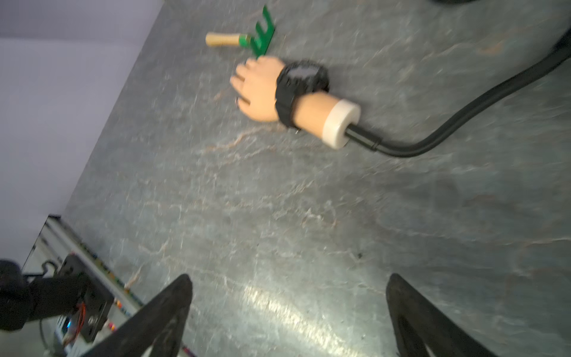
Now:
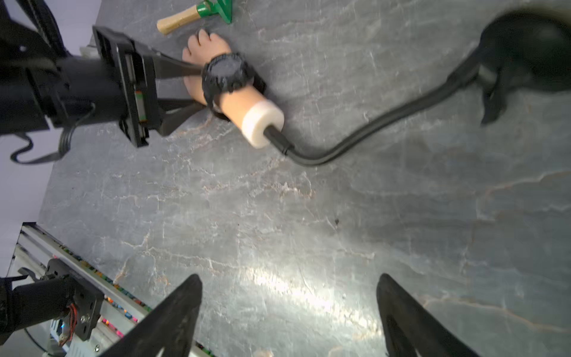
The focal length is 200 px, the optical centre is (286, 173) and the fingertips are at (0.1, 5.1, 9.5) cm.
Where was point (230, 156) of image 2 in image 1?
[256, 176]
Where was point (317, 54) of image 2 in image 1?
[349, 90]
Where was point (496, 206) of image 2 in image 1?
[533, 262]
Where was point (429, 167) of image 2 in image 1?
[460, 212]
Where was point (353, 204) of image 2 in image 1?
[378, 239]
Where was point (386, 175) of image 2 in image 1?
[414, 214]
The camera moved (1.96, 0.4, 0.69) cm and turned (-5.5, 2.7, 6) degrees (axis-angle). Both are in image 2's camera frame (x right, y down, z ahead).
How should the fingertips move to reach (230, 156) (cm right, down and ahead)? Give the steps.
In image 1: (256, 176)
Lens distortion: small
With the camera's turn undone = (256, 176) rotated by (5.5, -2.7, -6) degrees = (246, 160)
Disparity in x = 246 − 230 = 16 px
Pixels from centre = 246 − 286 = -40 px
Depth = (focal length × move right − pixels from centre × move ahead) / disparity = (200 × 1.96 − (-40) × 0.69) / 16 = (392 − (-27.6)) / 16 = 419.6 / 16 = 26.2 cm
Right of the camera = (x − centre x) × depth / focal length = (230 − 286) × 26.2 / 200 = -7.3 cm
Down from the camera = (y − centre y) × depth / focal length = (156 − 173) × 26.2 / 200 = -2.2 cm
From the fingertips = (right, down, depth) − fingertips = (-7.3, -2.2, 26.2) − (0.1, 5.1, 9.5) = (-7.4, -7.3, 16.7) cm
Would the fingertips close on that exact spot? no
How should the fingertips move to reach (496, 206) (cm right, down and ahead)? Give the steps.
In image 1: (533, 262)
Lens distortion: small
With the camera's turn undone = (533, 262) rotated by (5.5, -2.7, -6) degrees = (510, 213)
Disparity in x = 510 − 496 = 14 px
Pixels from centre = 510 − 286 = 224 px
Depth = (focal length × move right − pixels from centre × move ahead) / disparity = (200 × 1.96 − 224 × 0.69) / 14 = (392 − 154.56) / 14 = 237.44 / 14 = 17.0 cm
Right of the camera ≈ 17.9 cm
Down from the camera ≈ 2.6 cm
From the fingertips = (right, down, depth) − fingertips = (17.9, 2.6, 17.0) − (0.1, 5.1, 9.5) = (17.8, -2.5, 7.5) cm
Would the fingertips close on that exact spot? no
